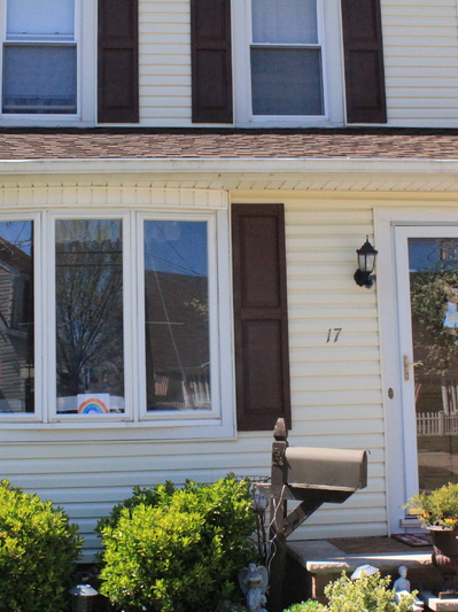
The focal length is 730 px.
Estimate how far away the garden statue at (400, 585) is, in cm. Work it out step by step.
Edge pixels: (400, 565), (406, 595)
Physical size ~ 18.0 cm
Apparent size = sqrt((406 - 400)**2 + (595 - 565)**2) = 31 px
Distance = focal length * physical size / apparent size = 730 * 18.0 / 31 = 423.9 cm
